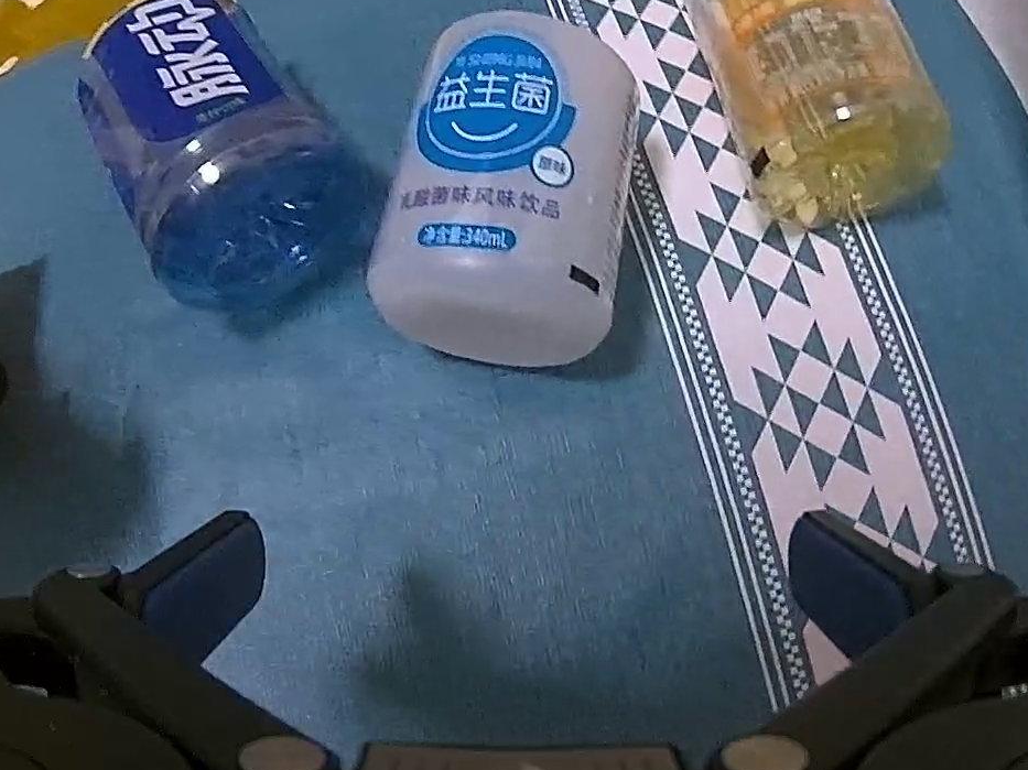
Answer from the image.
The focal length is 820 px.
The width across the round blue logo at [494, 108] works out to 34 mm.
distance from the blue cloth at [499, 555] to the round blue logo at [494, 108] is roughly 113 mm
